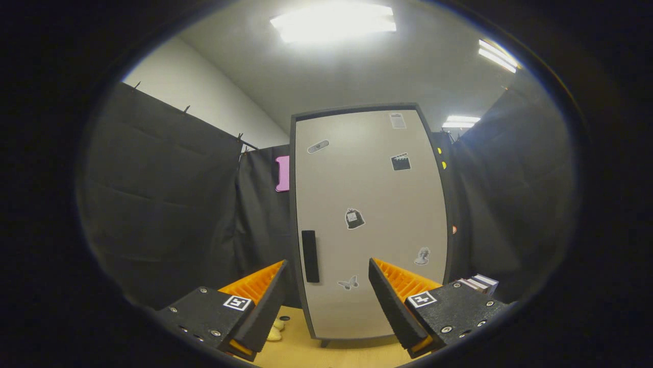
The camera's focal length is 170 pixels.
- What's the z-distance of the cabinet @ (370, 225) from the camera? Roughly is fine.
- 34 centimeters.
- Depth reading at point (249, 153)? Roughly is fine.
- 137 centimeters.
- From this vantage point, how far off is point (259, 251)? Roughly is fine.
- 108 centimeters.
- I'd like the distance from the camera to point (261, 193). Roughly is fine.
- 127 centimeters.
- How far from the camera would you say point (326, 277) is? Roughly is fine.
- 32 centimeters.
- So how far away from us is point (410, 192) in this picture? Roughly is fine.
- 34 centimeters.
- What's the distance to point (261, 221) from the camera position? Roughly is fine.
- 117 centimeters.
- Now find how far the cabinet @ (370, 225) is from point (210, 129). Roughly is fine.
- 140 centimeters.
